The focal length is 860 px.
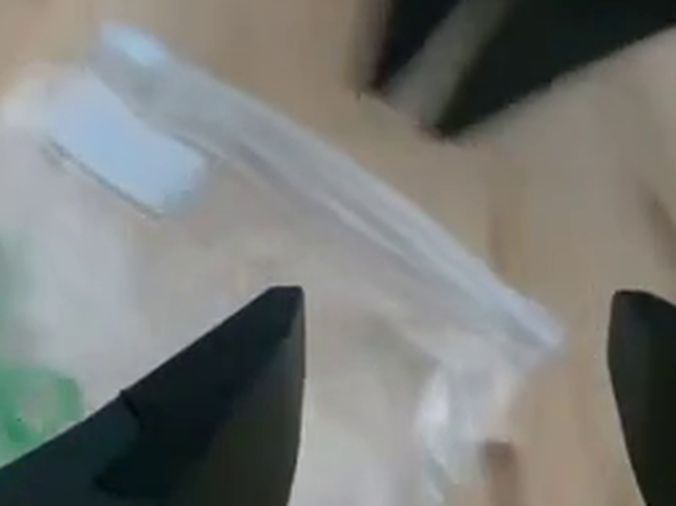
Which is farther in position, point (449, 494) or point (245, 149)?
point (245, 149)

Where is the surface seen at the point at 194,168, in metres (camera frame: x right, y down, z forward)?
(-0.041, -0.025, 0.251)

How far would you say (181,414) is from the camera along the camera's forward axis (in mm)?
72

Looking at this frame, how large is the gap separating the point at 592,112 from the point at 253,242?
134mm

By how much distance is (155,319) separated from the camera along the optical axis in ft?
0.737

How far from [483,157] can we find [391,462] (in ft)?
0.351

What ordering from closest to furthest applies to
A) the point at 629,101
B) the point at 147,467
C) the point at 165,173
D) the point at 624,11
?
1. the point at 147,467
2. the point at 624,11
3. the point at 165,173
4. the point at 629,101

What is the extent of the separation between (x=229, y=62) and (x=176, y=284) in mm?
83

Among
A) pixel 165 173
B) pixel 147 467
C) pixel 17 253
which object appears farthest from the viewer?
pixel 165 173

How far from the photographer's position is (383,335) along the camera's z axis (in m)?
0.235

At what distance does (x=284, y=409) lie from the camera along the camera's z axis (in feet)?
0.307

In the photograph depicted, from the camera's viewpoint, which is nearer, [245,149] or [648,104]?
[245,149]

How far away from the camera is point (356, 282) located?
242mm

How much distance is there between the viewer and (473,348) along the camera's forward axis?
23.9 cm

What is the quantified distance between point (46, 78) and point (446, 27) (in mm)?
120

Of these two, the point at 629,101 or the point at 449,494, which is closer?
the point at 449,494

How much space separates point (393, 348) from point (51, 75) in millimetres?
130

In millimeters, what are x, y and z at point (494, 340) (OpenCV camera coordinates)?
(44, 24, 241)

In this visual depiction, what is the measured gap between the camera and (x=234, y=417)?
0.073 m

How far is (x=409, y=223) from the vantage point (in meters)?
0.256

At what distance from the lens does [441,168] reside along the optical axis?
0.270m

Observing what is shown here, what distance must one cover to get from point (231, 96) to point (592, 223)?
121 millimetres

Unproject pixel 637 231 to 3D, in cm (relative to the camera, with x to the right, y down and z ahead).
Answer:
(9.7, -0.7, 27.3)
